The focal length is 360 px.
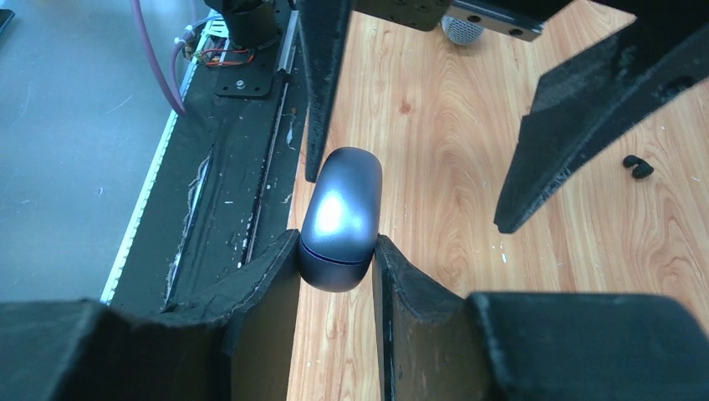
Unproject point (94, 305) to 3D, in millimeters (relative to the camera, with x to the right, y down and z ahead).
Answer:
(-26, 11, 36)

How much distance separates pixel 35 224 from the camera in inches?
14.88

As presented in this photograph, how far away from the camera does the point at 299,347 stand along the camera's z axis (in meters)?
0.312

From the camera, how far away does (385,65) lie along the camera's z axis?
45.2 cm

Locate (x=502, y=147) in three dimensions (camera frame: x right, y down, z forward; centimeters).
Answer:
(16.4, -5.6, 38.9)

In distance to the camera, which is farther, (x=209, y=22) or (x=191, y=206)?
(x=209, y=22)

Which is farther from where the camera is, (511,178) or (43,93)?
(43,93)

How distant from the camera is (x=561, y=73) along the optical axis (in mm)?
150

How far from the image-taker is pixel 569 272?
1.071ft

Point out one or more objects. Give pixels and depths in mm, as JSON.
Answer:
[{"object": "lilac case", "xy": [340, 217], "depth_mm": 121}]

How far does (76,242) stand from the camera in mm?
366

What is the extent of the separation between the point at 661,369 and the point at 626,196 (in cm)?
41.1

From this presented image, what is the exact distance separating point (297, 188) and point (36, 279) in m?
0.272

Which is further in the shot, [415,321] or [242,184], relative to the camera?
[242,184]

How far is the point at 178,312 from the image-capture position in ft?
0.222

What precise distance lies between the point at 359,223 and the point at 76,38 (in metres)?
0.600

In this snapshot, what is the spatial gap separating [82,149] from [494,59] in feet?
1.672

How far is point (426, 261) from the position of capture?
339 mm
